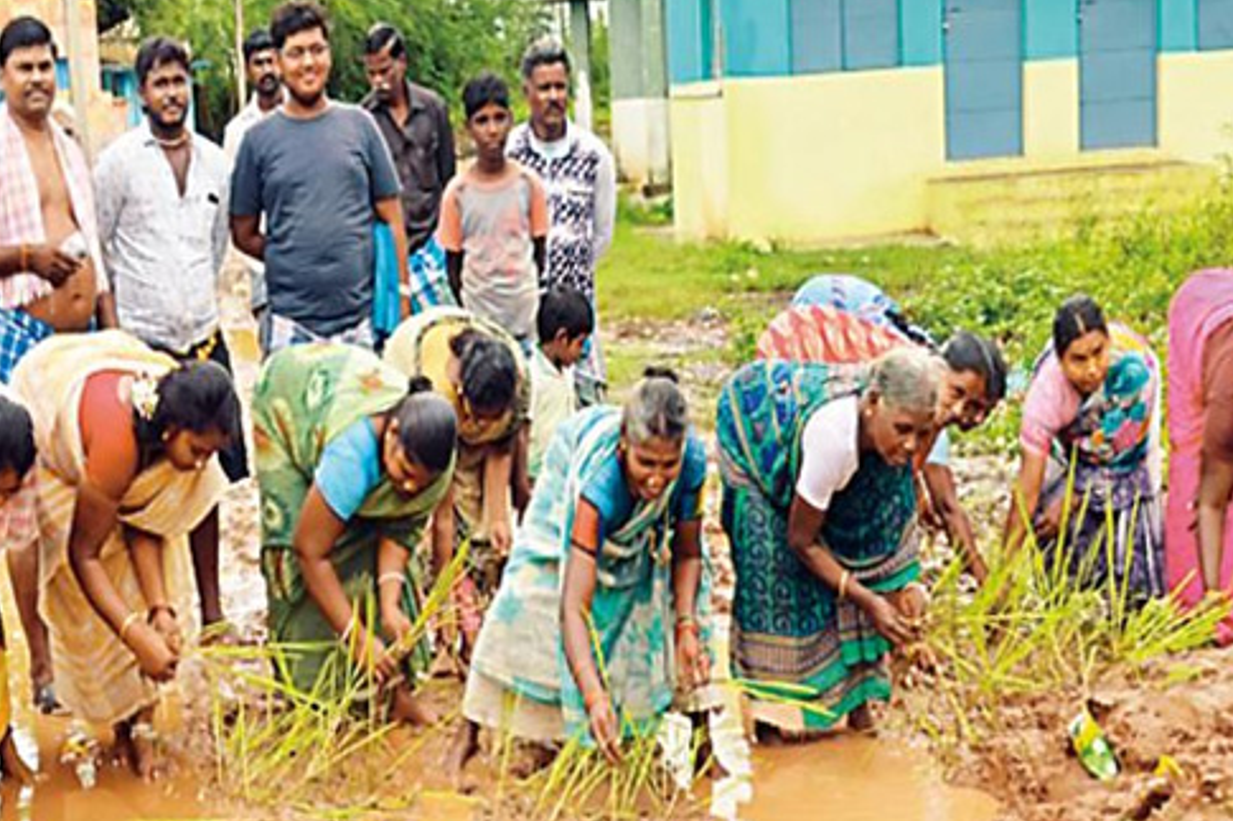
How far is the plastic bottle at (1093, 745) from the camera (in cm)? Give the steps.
Edges: (1072, 717), (1112, 779)
Actual size ≈ 20.1 cm
Size in the image = √((1112 - 1072)² + (779 - 717)²) = 74 px
Focal length ≈ 2280 px
Distance = focal length × actual size / size in the image = 2280 × 20.1 / 74 = 619.3 cm
